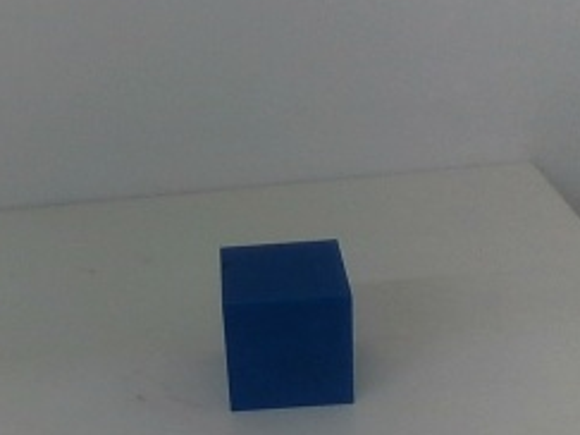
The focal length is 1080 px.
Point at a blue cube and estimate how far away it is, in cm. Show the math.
Location: (287, 297)
Edges: (282, 245), (294, 405)
Span in pixels = √((294 − 282)² + (405 − 245)²) = 160 px
Actual span ≈ 6.9 cm
Depth = focal length × actual span / span in pixels = 1080 × 6.9 / 160 = 46.6 cm
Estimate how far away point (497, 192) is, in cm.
63.5
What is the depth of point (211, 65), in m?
0.633
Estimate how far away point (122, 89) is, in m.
0.638
